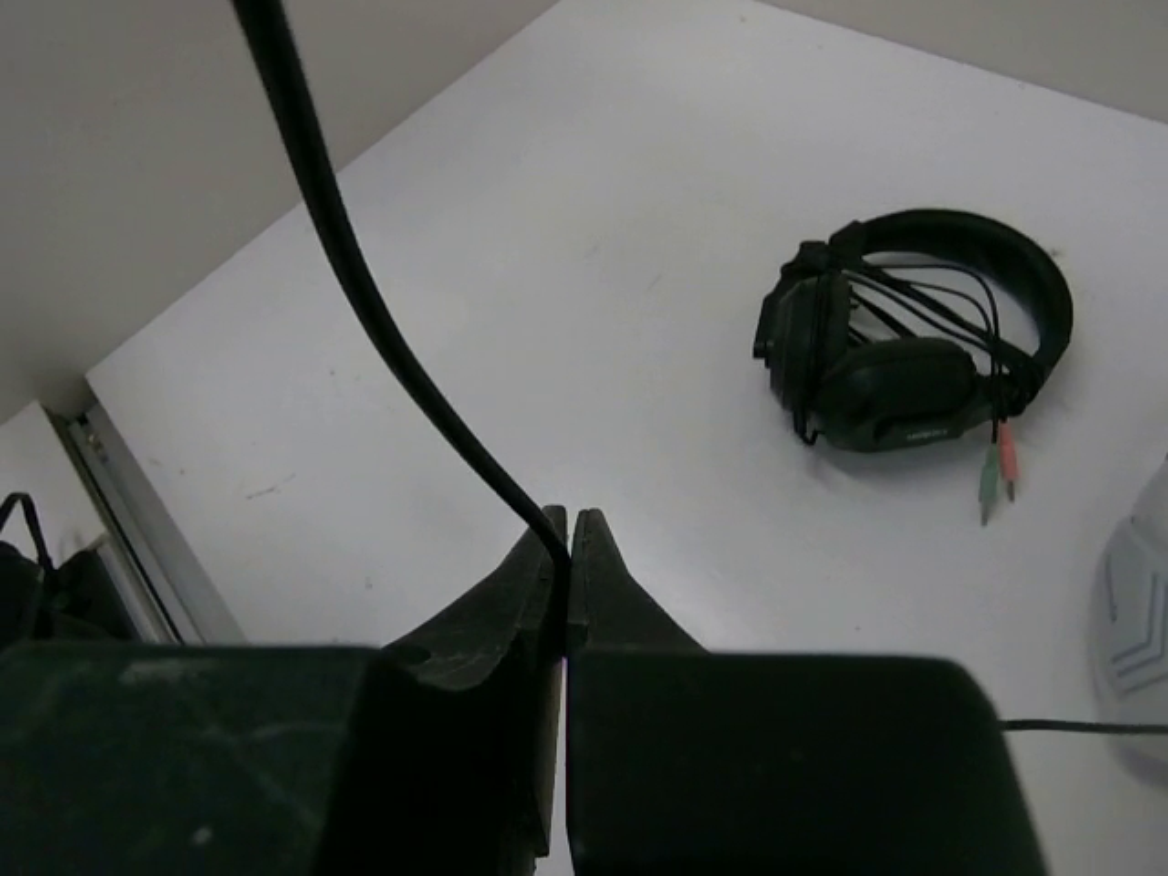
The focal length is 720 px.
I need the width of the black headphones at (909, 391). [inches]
7.1 inches.
